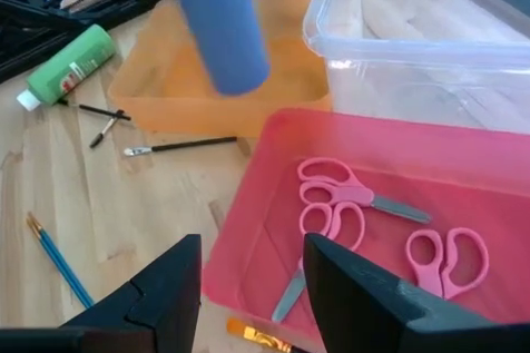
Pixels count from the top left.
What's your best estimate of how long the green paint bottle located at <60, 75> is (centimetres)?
16.1
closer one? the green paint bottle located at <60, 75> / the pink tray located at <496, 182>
pink tray
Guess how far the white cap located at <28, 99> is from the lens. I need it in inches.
20.8
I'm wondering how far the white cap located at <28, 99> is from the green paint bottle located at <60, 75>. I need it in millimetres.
59
